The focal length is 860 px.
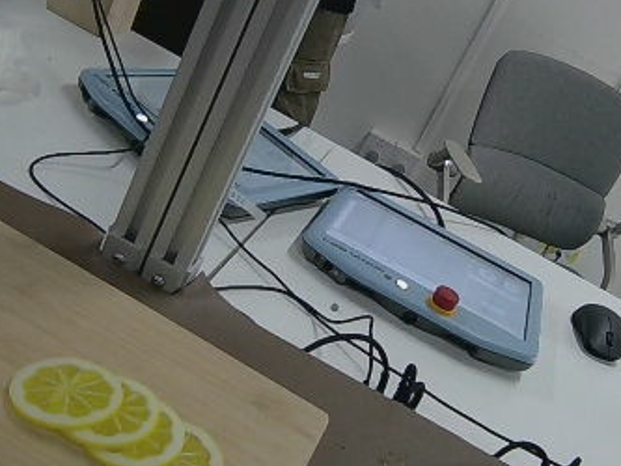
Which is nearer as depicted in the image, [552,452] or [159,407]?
[159,407]

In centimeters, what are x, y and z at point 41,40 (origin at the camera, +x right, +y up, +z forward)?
(-35.7, 25.8, 117.6)

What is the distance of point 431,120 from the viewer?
2.495 meters

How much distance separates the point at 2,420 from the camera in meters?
0.461

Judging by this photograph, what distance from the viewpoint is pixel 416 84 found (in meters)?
2.472

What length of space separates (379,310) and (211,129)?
1.414ft

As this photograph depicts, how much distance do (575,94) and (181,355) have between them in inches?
65.22

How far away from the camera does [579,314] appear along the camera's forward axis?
3.715 ft

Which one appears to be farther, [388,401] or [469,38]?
[469,38]

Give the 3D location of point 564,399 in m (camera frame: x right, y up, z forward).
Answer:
(0.286, -0.189, 0.961)

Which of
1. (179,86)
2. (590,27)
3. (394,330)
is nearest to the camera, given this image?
(179,86)

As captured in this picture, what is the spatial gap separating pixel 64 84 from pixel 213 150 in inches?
22.92

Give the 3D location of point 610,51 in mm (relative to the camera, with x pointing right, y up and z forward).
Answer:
(821, 498, 2296)

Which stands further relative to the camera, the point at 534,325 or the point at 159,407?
the point at 534,325

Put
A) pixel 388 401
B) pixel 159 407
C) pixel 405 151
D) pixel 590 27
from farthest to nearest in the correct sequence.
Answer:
pixel 405 151
pixel 590 27
pixel 388 401
pixel 159 407

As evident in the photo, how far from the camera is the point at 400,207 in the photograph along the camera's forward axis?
3.694 feet

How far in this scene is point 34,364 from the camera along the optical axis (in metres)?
0.498

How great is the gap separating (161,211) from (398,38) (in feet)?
6.361

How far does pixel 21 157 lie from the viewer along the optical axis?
35.98 inches

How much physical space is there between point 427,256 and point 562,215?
111.0cm

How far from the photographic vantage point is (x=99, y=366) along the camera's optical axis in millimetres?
509

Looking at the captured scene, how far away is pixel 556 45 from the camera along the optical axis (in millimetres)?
2329

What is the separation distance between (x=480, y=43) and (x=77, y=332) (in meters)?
2.020
